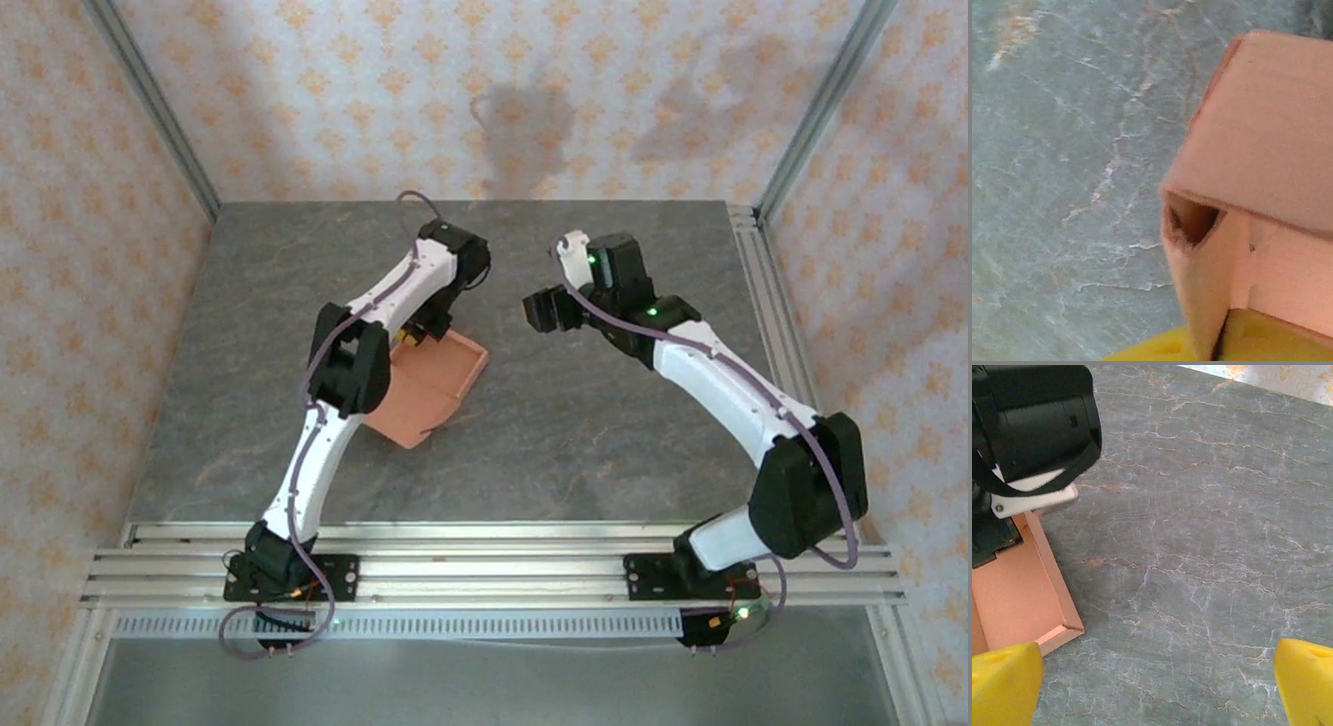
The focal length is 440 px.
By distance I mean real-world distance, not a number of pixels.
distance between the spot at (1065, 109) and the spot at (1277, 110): 9.0 cm.
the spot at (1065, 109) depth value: 13.9 cm.
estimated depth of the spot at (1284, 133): 6.0 cm.
